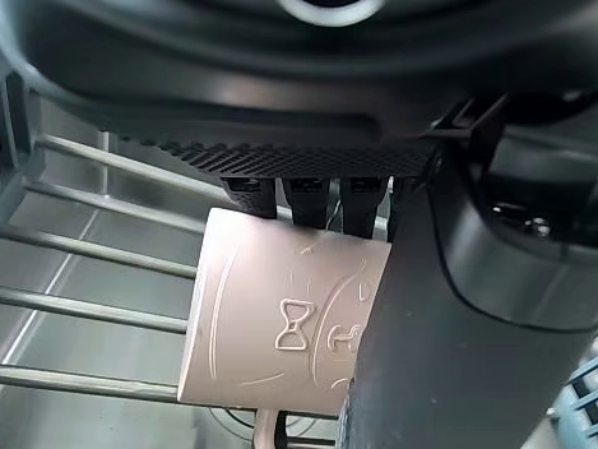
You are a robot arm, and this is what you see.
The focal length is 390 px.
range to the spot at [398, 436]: 78 millimetres.
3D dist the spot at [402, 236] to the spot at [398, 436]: 44 millimetres.
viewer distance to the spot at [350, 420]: 92 millimetres.
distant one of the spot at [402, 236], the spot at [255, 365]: The spot at [255, 365].
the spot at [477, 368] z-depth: 63 millimetres.
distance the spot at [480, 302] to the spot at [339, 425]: 62 millimetres.
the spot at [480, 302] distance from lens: 58 millimetres.
